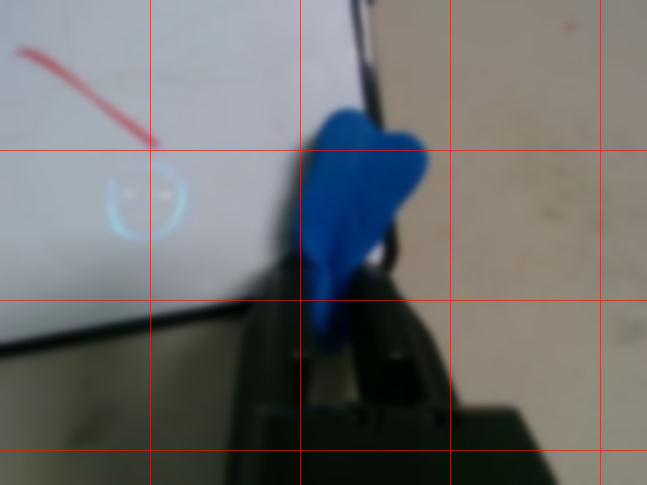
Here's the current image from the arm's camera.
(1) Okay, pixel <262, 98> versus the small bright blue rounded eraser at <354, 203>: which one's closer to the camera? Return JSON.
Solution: {"value": "small bright blue rounded eraser at <354, 203>"}
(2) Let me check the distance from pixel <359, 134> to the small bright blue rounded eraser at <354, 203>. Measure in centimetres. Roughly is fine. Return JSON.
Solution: {"value_cm": 2}
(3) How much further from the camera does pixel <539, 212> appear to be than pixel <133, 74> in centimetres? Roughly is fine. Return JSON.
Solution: {"value_cm": 2}
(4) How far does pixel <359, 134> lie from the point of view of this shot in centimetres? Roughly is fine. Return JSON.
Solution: {"value_cm": 12}
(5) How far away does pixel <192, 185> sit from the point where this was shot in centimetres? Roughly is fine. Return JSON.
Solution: {"value_cm": 14}
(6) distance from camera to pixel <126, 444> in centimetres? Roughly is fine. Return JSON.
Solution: {"value_cm": 14}
